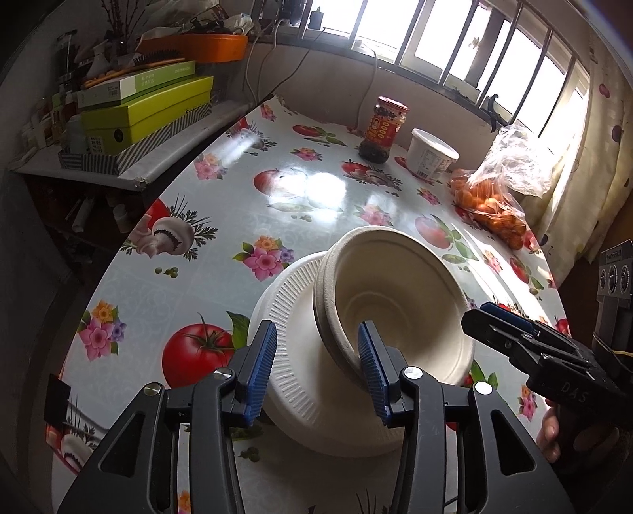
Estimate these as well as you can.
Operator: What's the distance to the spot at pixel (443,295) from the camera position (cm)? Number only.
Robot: 17.5
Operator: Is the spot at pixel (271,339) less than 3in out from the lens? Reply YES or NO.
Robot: NO
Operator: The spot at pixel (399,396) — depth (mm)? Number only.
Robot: 69
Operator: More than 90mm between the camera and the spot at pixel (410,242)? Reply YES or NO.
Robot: YES
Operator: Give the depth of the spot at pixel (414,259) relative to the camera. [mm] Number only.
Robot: 184
